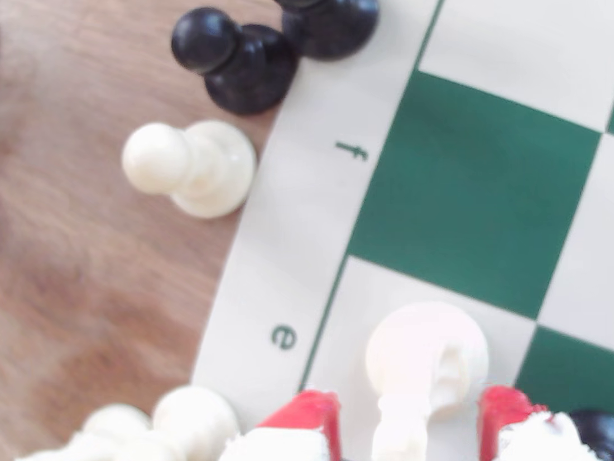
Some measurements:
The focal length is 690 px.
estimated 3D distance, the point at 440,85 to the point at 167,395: 80 millimeters
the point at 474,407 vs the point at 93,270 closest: The point at 474,407
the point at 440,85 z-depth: 122 millimeters
